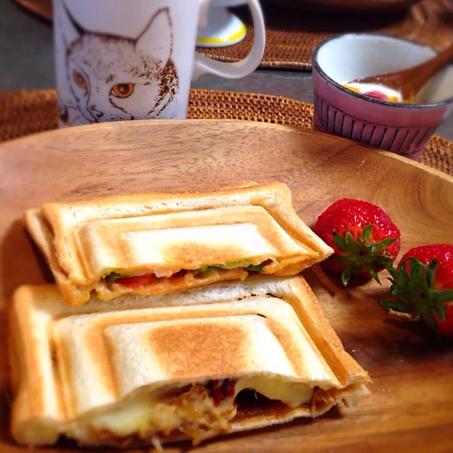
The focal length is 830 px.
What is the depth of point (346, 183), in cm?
39.4
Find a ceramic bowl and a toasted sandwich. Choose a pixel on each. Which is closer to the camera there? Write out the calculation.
Ceramic bowl: at (378, 113), depth ≈ 39.1 cm
Toasted sandwich: at (174, 362), depth ≈ 29.4 cm
Depths: 29.4 < 39.1
Closer to the camera: toasted sandwich
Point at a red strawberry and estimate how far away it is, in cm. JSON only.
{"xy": [358, 238], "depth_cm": 35.1}
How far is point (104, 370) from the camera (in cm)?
29.2
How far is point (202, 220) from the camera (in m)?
0.35
